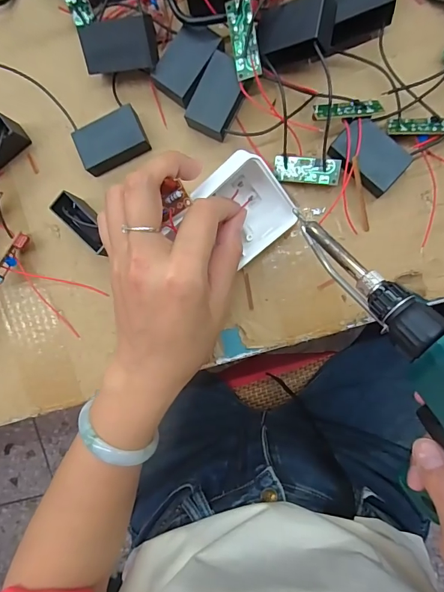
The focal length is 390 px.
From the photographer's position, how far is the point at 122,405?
24.6cm

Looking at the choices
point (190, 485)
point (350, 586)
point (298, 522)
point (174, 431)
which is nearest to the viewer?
point (350, 586)

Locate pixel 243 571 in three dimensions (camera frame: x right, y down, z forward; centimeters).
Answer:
(1.4, 18.3, 24.6)

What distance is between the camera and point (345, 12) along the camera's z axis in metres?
0.267

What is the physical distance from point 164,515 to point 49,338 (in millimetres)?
227

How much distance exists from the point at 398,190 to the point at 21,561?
381 mm

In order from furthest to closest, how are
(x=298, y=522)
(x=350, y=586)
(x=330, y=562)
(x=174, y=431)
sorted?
1. (x=174, y=431)
2. (x=298, y=522)
3. (x=330, y=562)
4. (x=350, y=586)

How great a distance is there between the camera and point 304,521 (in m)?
0.299

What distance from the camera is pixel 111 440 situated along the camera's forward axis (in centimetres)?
25.2

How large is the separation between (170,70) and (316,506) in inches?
14.62

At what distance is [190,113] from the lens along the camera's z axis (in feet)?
0.914

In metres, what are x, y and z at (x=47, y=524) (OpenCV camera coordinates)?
(-0.127, 0.166, 0.271)

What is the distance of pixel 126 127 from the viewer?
28.5 cm

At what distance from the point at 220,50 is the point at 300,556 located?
1.175ft

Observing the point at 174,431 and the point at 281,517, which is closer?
the point at 281,517

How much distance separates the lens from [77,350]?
0.302 metres

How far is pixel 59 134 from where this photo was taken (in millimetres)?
307

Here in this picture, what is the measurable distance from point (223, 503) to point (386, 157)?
313mm

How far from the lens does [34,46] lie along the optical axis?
1.013 ft

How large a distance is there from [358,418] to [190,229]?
1.139ft

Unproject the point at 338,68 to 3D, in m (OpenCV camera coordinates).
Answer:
(0.081, -0.158, 0.285)

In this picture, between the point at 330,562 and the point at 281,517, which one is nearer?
the point at 330,562
